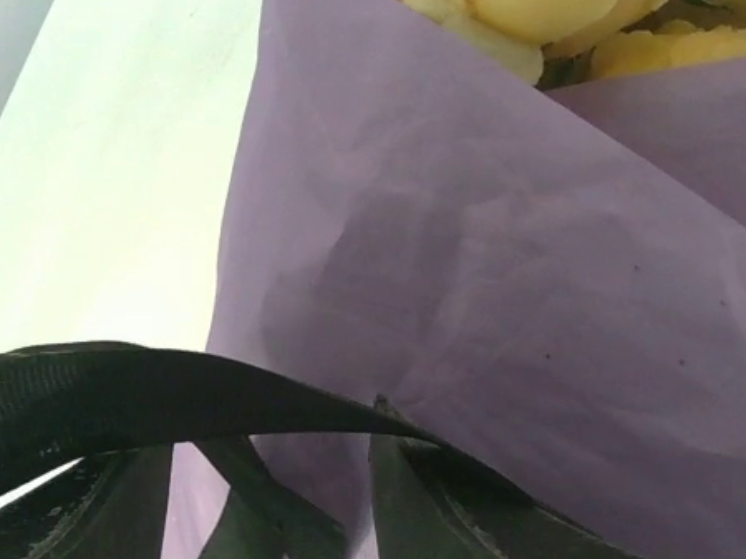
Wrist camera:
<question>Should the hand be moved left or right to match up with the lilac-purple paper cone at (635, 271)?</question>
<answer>Right.</answer>
